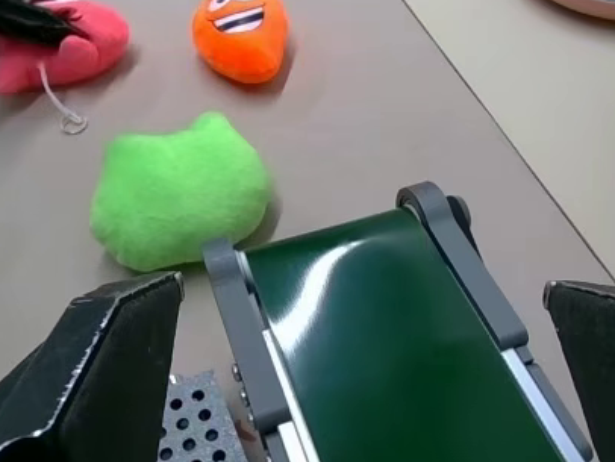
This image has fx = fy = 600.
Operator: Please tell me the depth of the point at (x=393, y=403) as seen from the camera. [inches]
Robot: 8.7 in.
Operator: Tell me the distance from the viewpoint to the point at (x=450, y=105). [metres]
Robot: 0.431 m.
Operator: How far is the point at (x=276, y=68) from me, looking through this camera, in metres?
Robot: 0.430 m.
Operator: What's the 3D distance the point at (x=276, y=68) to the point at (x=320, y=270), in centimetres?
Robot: 21.4 cm.
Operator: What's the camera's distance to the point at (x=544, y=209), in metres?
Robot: 0.364 m.
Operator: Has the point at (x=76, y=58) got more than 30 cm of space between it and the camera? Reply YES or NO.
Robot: YES.
